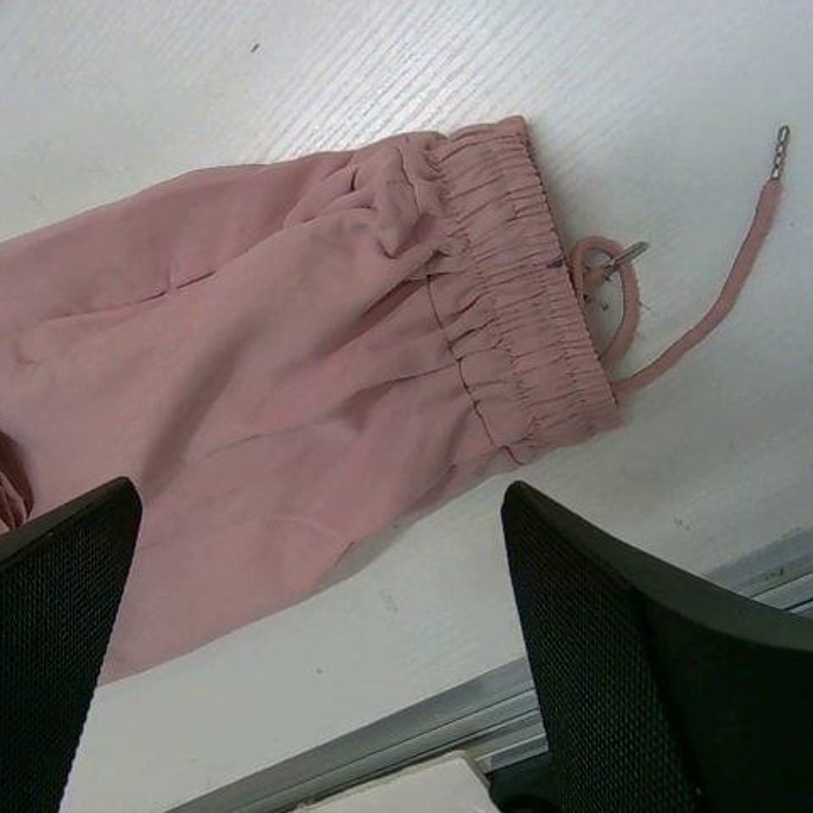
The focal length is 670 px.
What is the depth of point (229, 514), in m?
0.313
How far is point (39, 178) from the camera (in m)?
0.341
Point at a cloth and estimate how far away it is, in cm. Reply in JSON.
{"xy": [309, 346], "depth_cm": 26.0}
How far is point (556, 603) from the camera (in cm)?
11.2
